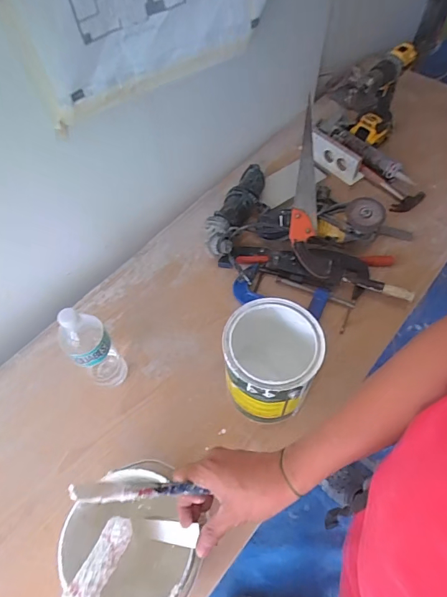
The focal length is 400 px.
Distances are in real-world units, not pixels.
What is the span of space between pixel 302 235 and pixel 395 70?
504mm

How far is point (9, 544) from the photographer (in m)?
0.690

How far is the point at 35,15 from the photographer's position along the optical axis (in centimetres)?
58.4

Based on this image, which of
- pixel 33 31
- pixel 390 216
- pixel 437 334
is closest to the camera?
pixel 437 334

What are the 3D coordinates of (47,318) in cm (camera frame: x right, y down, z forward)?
(-56.6, 6.3, 129.5)

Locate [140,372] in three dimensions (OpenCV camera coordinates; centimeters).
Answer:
(-17.7, 15.7, 85.7)

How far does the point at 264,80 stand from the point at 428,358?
973 mm

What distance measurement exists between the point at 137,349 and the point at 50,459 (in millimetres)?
264

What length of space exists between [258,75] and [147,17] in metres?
0.432

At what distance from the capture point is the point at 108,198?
62.97 inches

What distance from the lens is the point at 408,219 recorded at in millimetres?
1043

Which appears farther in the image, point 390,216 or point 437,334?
point 390,216

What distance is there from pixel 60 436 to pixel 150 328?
0.911ft

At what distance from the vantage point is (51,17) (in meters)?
0.597

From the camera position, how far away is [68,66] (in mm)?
655

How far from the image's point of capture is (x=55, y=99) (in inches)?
27.24

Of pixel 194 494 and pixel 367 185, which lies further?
pixel 367 185

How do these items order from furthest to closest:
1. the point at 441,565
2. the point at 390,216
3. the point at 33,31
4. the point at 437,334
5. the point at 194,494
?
1. the point at 390,216
2. the point at 33,31
3. the point at 194,494
4. the point at 437,334
5. the point at 441,565

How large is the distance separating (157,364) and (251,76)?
2.484 feet

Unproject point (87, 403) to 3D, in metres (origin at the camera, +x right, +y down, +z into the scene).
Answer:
(-0.279, 0.215, 0.827)

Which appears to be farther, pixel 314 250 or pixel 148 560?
pixel 314 250

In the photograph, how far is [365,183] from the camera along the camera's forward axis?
1.106 metres

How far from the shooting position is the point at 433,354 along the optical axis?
14.99 inches
